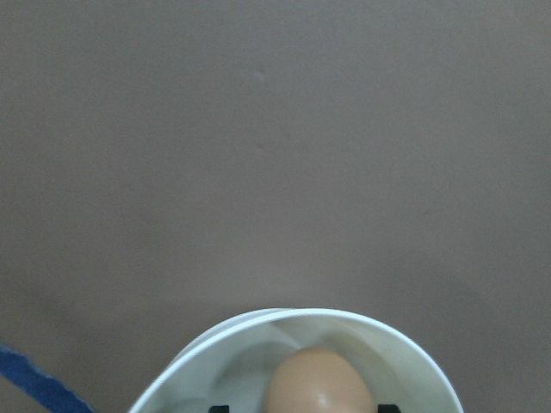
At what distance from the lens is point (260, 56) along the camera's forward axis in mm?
164

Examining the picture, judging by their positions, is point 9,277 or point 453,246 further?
point 453,246

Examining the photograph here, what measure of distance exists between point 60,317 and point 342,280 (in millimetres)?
112

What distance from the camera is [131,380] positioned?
15.4cm

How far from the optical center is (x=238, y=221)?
16.3cm

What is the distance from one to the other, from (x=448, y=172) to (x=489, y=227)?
0.034 metres

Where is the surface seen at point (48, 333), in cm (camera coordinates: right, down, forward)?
(-8.4, 4.6, 14.7)

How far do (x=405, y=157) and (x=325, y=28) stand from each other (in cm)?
6.6

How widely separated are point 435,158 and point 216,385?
136mm

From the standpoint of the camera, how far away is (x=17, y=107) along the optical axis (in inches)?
5.64

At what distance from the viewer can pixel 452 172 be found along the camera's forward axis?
0.611 ft

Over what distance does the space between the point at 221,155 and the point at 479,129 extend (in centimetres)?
12.2

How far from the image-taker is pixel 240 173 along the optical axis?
0.163 m

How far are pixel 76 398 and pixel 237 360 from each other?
2.41 inches

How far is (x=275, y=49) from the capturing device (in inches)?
6.51

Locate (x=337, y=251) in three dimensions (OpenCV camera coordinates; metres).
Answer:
(0.027, 0.019, 0.173)

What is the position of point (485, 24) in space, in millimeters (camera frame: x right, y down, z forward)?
(100, -88, 189)

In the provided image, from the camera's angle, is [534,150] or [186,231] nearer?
[186,231]

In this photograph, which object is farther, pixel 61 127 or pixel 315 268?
pixel 315 268

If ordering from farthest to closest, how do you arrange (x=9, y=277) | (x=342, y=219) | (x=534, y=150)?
(x=534, y=150) → (x=342, y=219) → (x=9, y=277)

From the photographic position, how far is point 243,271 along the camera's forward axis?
16.4 cm

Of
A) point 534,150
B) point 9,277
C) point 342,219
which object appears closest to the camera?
point 9,277

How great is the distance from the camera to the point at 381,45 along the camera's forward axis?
0.177 m
